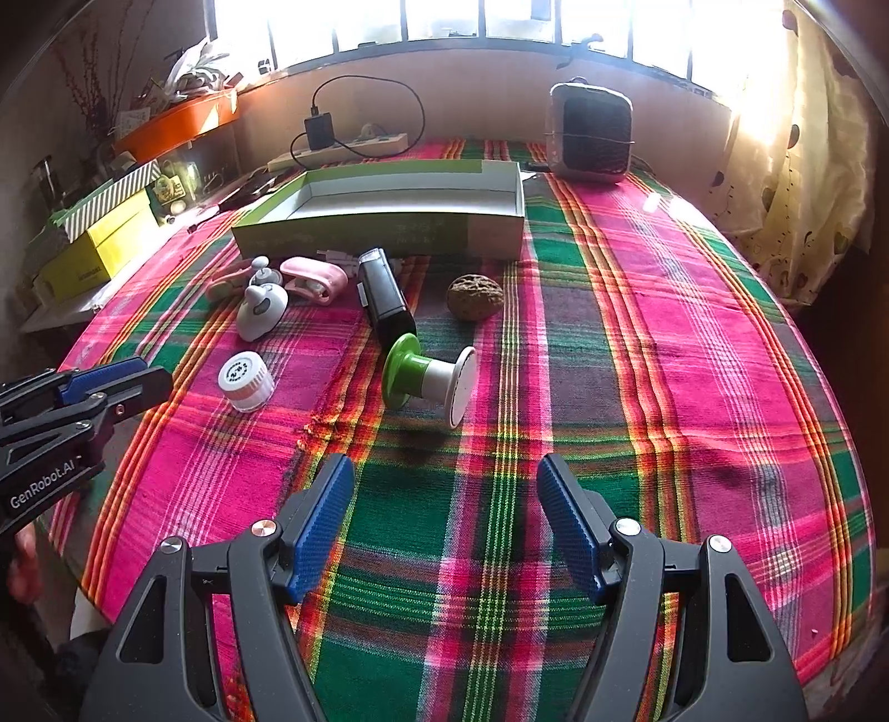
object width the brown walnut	30 mm
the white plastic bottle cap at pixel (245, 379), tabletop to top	18 mm
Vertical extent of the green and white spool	30 mm
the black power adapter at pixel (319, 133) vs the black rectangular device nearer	the black rectangular device
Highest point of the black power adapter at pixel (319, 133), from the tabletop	85 mm
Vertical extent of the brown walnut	22 mm
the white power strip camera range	461 mm
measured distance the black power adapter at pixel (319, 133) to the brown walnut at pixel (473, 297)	533 mm
